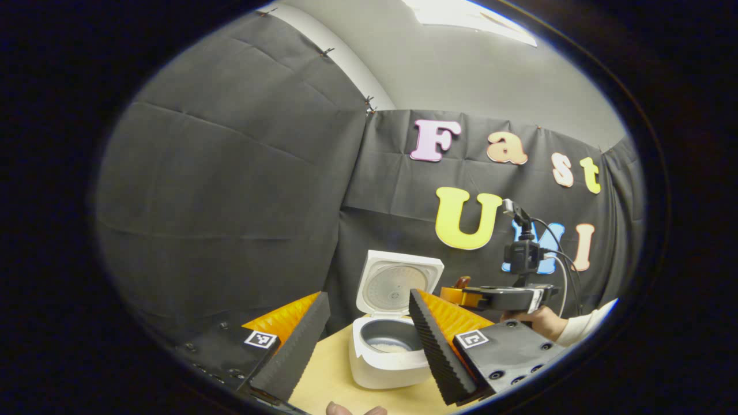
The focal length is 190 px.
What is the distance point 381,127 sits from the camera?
1209 mm

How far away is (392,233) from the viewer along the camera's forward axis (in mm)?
990

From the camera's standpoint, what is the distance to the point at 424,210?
0.961m

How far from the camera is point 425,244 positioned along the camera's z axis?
0.919m

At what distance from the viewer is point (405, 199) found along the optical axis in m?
1.011

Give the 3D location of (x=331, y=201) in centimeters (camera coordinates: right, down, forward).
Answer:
(-21.0, -5.6, 102.3)

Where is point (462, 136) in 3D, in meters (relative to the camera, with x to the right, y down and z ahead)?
(0.598, -0.529, 0.975)

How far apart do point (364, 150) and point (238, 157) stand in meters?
0.849

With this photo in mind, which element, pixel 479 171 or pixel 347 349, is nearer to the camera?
pixel 347 349

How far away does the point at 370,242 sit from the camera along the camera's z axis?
1012 mm

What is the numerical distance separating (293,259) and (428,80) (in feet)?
9.979

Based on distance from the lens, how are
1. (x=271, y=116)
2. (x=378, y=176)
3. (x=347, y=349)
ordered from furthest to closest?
1. (x=378, y=176)
2. (x=271, y=116)
3. (x=347, y=349)

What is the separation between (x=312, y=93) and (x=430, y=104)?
268.5 centimetres

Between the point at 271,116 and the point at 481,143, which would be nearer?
the point at 271,116

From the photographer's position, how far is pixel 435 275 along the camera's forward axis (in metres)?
0.550

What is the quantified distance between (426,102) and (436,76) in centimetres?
72.1

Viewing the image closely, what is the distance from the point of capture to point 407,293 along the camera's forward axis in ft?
1.854

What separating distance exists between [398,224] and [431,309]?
892 mm

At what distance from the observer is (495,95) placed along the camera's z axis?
1.692 m

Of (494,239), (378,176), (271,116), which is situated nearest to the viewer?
(271,116)

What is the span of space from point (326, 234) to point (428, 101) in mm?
2998

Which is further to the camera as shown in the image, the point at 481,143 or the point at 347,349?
the point at 481,143

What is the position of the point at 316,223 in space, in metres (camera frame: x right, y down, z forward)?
(-0.273, 0.081, 0.932)
